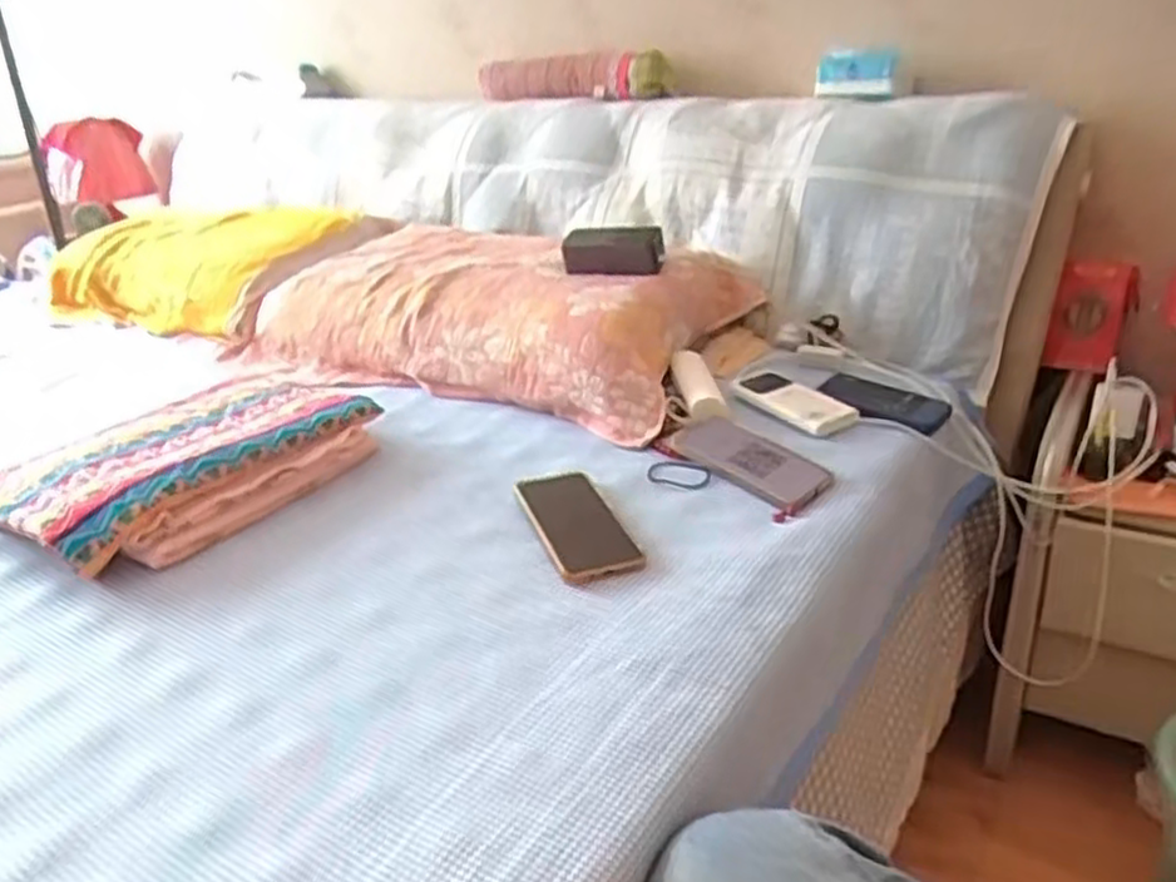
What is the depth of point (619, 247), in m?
1.131
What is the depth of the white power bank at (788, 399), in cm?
102.6
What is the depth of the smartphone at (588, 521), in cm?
81.9
